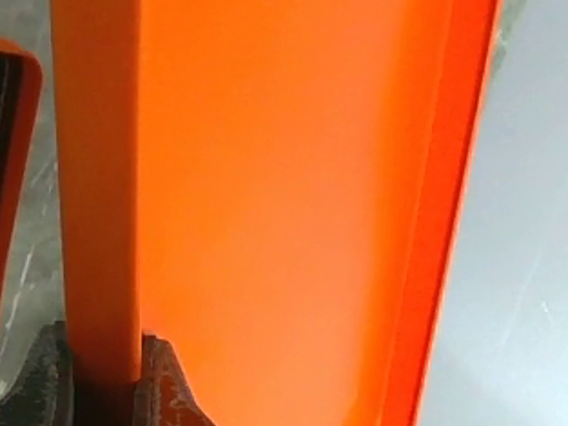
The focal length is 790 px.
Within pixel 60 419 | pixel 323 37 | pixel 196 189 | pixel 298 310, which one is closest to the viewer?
pixel 60 419

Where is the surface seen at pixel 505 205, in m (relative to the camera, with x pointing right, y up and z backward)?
(0.237, 0.006, -0.911)

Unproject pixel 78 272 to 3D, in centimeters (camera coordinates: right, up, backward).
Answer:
(-3.0, -0.9, -11.0)

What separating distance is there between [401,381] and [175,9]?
229 mm

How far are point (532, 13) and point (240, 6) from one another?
32.43 inches

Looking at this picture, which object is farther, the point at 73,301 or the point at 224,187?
the point at 224,187

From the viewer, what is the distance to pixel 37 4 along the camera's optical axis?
0.363m

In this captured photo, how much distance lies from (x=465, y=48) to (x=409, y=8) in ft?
0.137

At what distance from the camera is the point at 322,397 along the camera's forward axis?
0.874 feet

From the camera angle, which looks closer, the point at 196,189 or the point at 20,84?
the point at 196,189

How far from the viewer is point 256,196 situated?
0.185 metres

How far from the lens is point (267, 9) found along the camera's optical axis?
0.558 feet

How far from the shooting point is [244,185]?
0.584 feet

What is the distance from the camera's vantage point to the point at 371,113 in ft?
0.784

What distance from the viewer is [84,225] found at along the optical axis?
0.107m

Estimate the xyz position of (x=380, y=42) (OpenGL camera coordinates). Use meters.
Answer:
(0.026, 0.048, -0.231)

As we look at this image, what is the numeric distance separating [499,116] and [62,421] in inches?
34.64

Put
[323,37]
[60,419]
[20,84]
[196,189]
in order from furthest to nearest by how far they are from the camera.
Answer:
[20,84] > [323,37] > [196,189] > [60,419]

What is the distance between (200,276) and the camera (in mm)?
169

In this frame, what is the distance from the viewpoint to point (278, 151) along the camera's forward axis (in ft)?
0.623

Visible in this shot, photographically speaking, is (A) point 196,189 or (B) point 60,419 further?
(A) point 196,189

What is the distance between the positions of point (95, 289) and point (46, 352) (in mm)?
16
